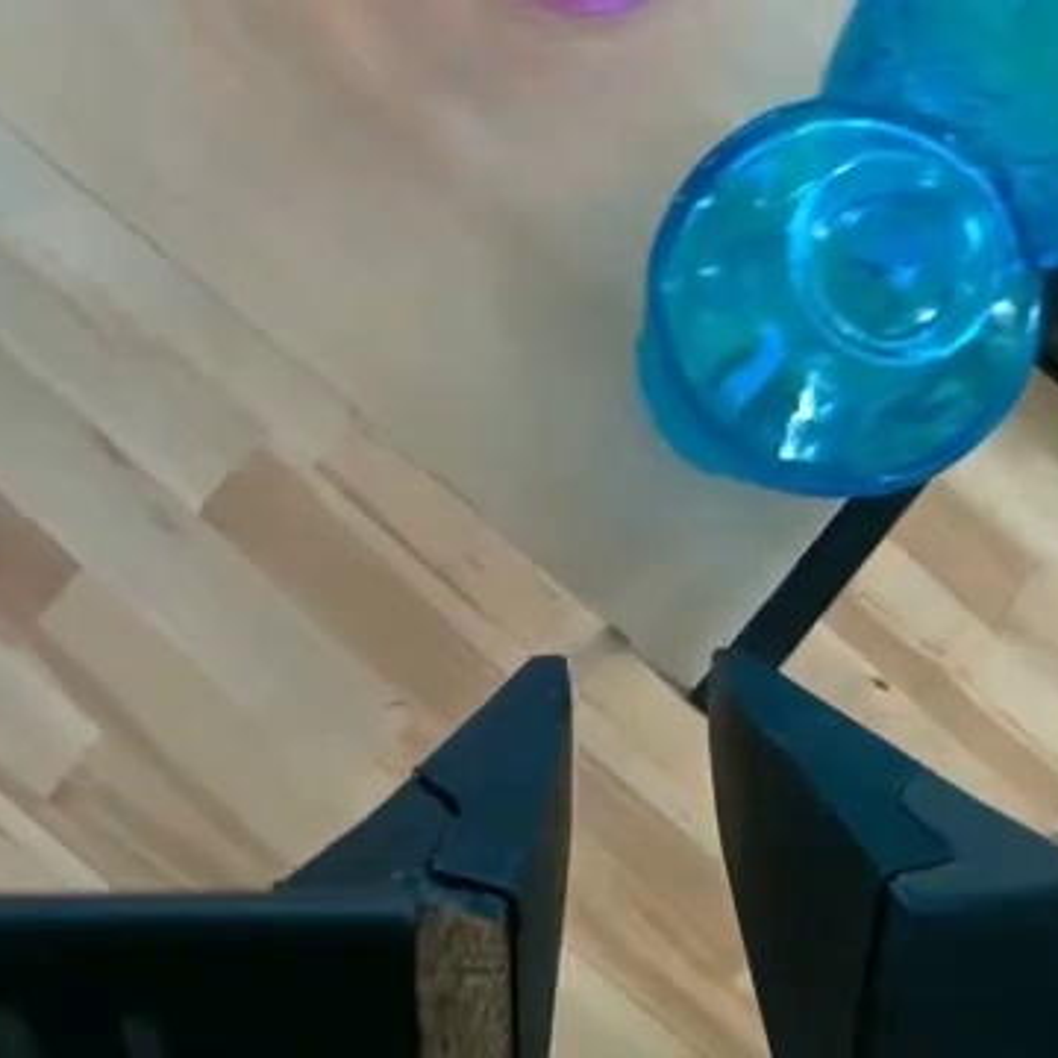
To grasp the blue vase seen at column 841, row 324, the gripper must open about 6.3cm.
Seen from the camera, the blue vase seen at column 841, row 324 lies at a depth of 14.8cm.
